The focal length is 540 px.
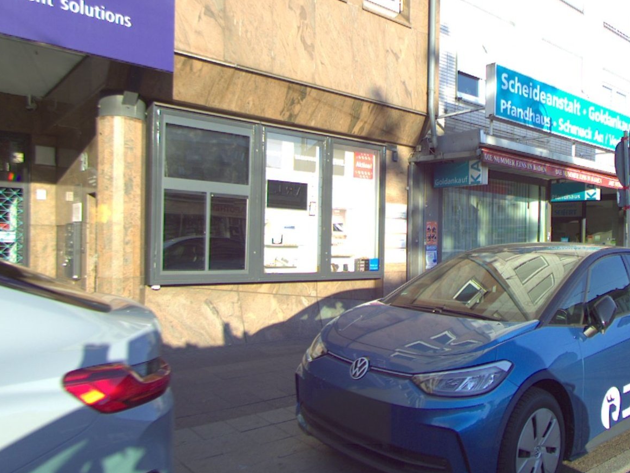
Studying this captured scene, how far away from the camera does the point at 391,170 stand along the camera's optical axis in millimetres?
9244

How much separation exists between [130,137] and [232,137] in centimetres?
136

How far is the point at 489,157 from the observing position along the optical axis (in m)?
8.71

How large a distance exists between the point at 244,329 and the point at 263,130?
274 centimetres

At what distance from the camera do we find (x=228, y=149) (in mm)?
7553

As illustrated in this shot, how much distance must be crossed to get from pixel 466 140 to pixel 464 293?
14.0 feet

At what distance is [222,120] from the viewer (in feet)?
24.4

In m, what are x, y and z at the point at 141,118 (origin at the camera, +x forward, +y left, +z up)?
(6.82, 2.10, 1.38)

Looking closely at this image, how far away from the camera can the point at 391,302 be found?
402cm

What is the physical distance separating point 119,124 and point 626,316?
5719 mm

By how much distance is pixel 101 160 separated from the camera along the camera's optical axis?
264 inches

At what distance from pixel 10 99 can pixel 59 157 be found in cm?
113

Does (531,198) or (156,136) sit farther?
(531,198)

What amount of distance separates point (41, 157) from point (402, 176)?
6231 millimetres

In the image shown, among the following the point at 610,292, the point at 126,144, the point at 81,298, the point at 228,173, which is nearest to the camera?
the point at 81,298

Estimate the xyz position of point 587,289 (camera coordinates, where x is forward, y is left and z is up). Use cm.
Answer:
(366, -194, -36)

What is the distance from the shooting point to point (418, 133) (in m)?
9.36

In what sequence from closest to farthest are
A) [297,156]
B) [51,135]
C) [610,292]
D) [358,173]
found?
1. [610,292]
2. [297,156]
3. [358,173]
4. [51,135]

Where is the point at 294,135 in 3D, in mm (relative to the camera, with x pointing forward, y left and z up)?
(8377, 300, 1495)

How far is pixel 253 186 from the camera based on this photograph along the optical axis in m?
7.70

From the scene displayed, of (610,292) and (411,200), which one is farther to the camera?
(411,200)

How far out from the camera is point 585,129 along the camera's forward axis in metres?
10.3

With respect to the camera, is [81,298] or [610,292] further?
[610,292]
